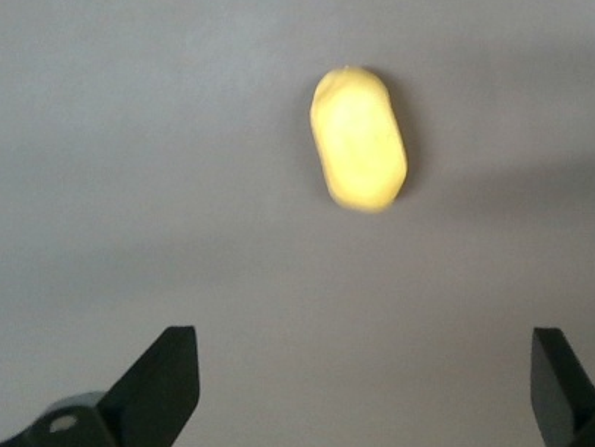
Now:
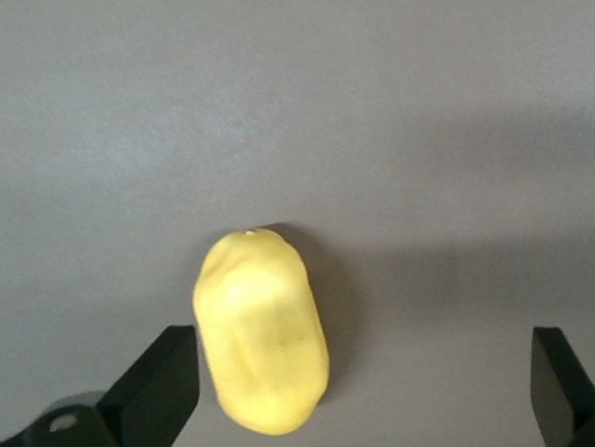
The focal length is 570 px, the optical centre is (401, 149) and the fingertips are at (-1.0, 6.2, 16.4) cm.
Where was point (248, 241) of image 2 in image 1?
[347, 71]
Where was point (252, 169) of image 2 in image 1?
[342, 27]
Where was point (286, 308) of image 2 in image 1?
[376, 116]
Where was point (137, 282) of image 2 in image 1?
[262, 115]
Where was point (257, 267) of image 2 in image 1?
[355, 87]
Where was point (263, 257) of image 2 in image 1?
[359, 81]
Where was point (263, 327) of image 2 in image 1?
[362, 130]
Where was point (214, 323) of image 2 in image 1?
[327, 127]
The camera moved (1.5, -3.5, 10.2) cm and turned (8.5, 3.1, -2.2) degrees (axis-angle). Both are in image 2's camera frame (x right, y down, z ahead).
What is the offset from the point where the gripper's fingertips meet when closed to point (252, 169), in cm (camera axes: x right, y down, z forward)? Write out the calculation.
In image 1: (342, 27)
Lens distortion: small
Without the rotation = (342, 27) rotated by (-8.5, -3.1, 2.2) degrees = (315, 110)
Disparity in x = 315 − 252 = 63 px
Pixels from centre = 315 − 401 = -86 px
Depth = (focal length × move right − pixels from centre × move ahead) ÷ disparity = (570 × 1.5 − (-86) × 10.2) ÷ 63 = (855 − (-877.2)) ÷ 63 = 1732.2 ÷ 63 = 27.5 cm
Right of the camera = (x − centre x) × depth ÷ focal length = (252 − 401) × 27.5 ÷ 570 = -7.2 cm
Down from the camera = (y − centre y) × depth ÷ focal length = (169 − 149) × 27.5 ÷ 570 = 1.0 cm
From the fingertips = (right, down, depth) − fingertips = (-7.2, 1.0, 27.5) − (-1.0, 6.2, 16.4) = (-6.2, -5.2, 11.1) cm
Between the fingers? no
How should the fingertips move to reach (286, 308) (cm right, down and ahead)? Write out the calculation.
In image 1: (376, 116)
Lens distortion: small
Without the rotation = (376, 116) rotated by (-8.5, -3.1, 2.2) degrees = (345, 199)
Disparity in y = 199 − 308 = -109 px
Pixels from centre = 199 − 149 = 50 px
Depth = (focal length × move down − pixels from centre × move ahead) ÷ disparity = (570 × (-3.5) − 50 × 10.2) ÷ (-109) = (-1995 − 510) ÷ (-109) = -2505 ÷ (-109) = 23.0 cm
Right of the camera = (x − centre x) × depth ÷ focal length = (286 − 401) × 23.0 ÷ 570 = -4.6 cm
Down from the camera = (y − centre y) × depth ÷ focal length = (308 − 149) × 23.0 ÷ 570 = 6.4 cm
From the fingertips = (right, down, depth) − fingertips = (-4.6, 6.4, 23.0) − (-1.0, 6.2, 16.4) = (-3.6, 0.2, 6.6) cm
Between the fingers? no
